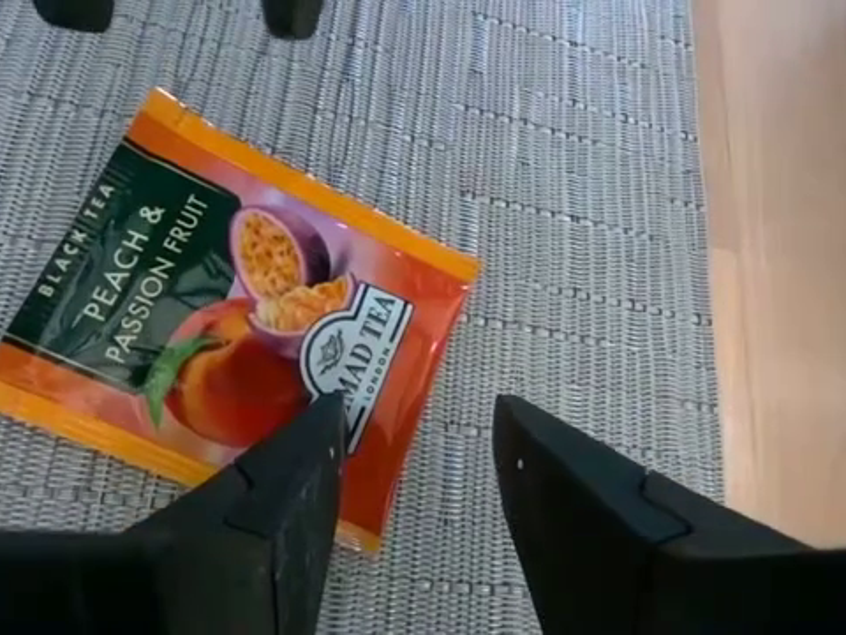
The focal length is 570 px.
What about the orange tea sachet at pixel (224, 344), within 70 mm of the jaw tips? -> yes
